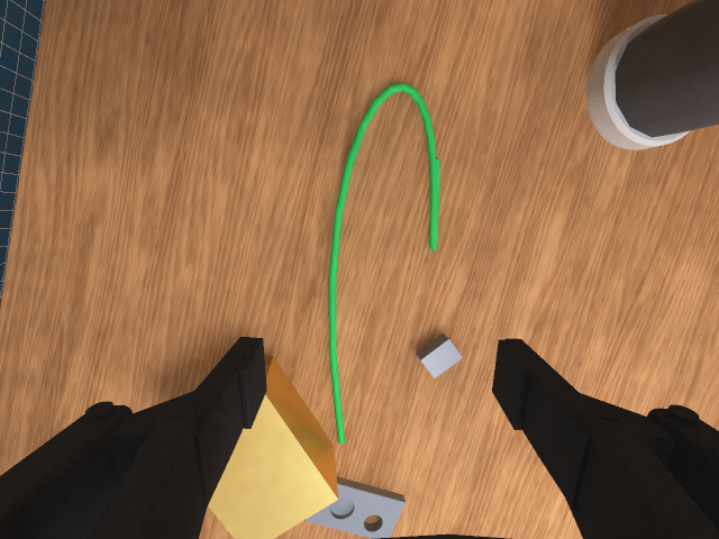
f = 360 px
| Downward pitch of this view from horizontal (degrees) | 79 |
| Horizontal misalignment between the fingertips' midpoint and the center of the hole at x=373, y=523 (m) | 0.21 |
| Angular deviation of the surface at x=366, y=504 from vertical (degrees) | 90 |
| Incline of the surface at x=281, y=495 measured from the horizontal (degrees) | 0 |
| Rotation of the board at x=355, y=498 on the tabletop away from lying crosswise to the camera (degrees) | 22 |
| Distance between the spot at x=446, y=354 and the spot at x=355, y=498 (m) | 0.14 |
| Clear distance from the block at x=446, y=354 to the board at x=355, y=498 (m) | 0.11 |
